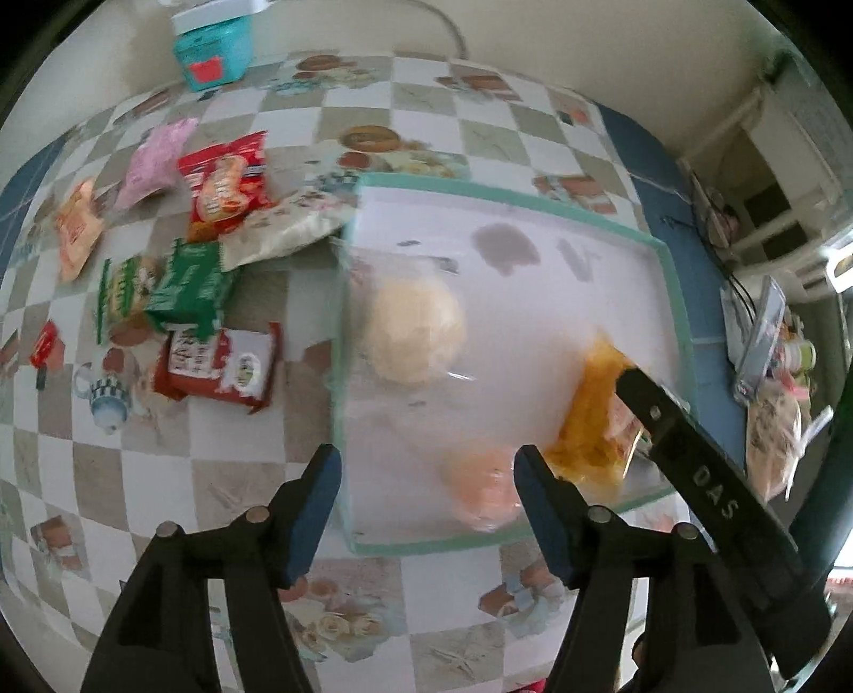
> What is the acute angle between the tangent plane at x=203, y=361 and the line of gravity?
87°.
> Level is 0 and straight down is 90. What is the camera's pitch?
72°.
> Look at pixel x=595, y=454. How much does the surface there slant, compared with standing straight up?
38°.
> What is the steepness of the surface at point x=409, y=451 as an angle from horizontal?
1°.
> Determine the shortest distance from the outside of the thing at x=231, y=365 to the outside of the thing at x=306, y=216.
3.0 centimetres.
